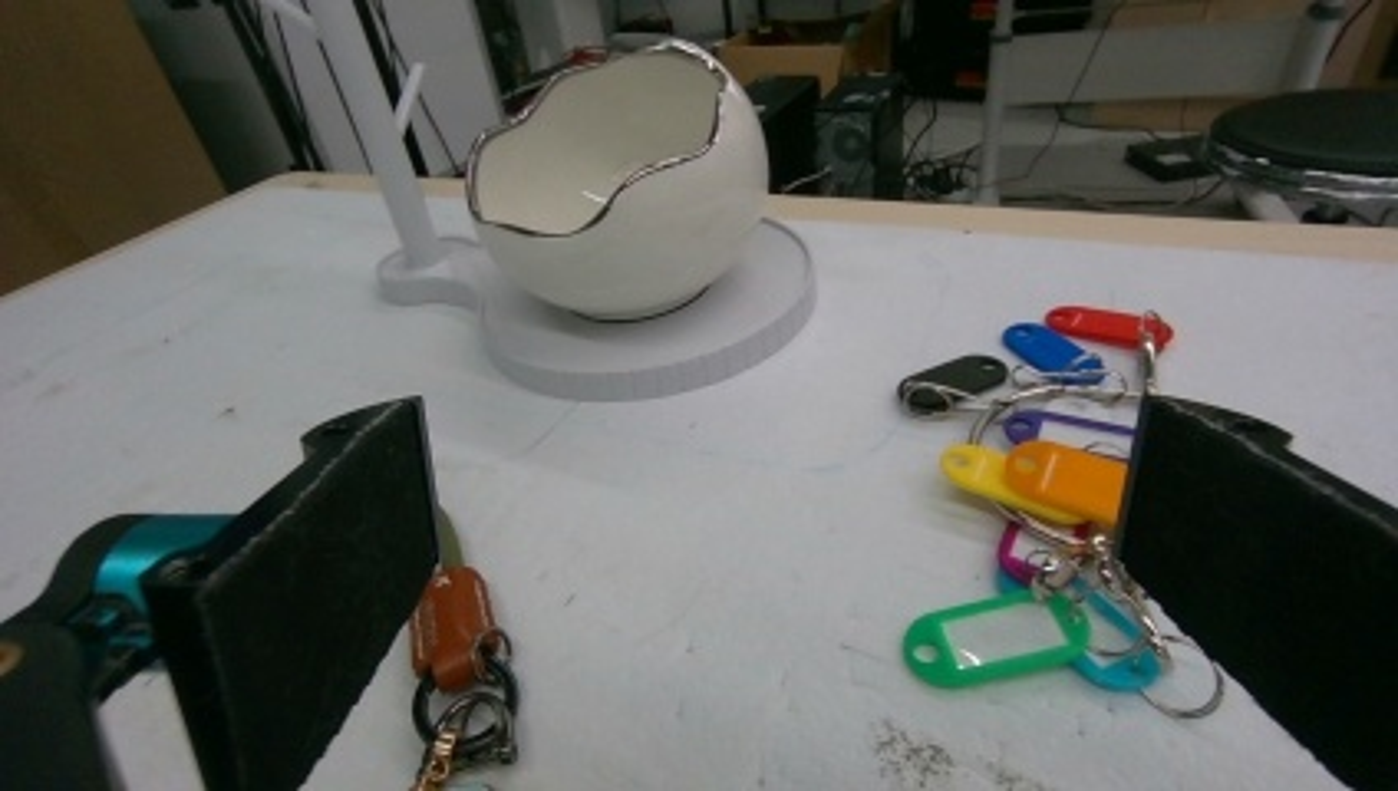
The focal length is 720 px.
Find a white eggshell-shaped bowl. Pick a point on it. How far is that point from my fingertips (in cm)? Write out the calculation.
Where the fingertips would meet: pixel (755, 436), depth ≈ 11.2 cm
White eggshell-shaped bowl: pixel (634, 117), depth ≈ 34.9 cm
Forward = object depth - fingertip depth = 34.9 - 11.2 = 23.7 cm
Right of the fingertips ≈ -4.0 cm
Down from the fingertips ≈ -14.2 cm
Total distance = √(forward² + right² + down²) = √(23.7² + (-4.0)² + (-14.2)²) = 27.9 cm
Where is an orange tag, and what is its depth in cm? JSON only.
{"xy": [453, 631], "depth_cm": 20.4}
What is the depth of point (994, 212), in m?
0.443
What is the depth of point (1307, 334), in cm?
27.9
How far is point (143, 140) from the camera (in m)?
1.672
